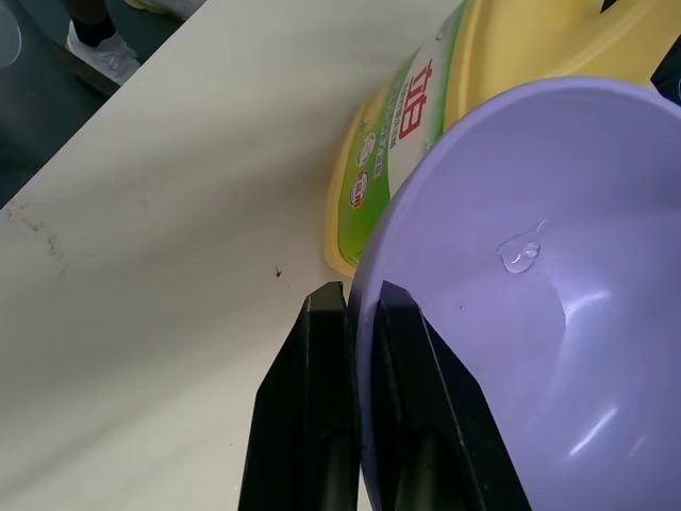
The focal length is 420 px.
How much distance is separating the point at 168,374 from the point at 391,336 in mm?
205

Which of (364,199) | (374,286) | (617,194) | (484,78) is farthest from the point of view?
(364,199)

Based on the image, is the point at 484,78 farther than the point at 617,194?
Yes

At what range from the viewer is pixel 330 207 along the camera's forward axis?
0.924ft

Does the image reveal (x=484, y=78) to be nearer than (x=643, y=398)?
No

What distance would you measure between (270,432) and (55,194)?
0.241 metres

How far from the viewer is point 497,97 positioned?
0.084 metres

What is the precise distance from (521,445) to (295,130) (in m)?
0.243

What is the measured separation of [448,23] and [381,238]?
0.188 metres

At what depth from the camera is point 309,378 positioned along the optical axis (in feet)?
0.211

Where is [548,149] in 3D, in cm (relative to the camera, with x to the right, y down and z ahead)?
(5.6, -2.8, 10.9)

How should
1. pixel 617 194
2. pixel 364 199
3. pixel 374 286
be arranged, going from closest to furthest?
1. pixel 374 286
2. pixel 617 194
3. pixel 364 199

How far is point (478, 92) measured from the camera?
165 mm

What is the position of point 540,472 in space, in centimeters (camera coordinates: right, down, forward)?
(6.3, 6.7, 12.8)

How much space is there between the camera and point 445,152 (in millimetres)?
81

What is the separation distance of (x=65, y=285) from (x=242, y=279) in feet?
0.318

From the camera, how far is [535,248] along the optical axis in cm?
13.6

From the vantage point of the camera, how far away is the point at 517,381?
0.444 ft

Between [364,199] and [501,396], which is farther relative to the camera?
[364,199]

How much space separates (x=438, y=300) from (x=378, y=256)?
5.6 cm

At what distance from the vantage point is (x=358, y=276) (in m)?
0.084

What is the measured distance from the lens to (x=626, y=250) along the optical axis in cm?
13.5

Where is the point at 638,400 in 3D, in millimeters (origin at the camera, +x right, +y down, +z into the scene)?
(98, 47, 134)
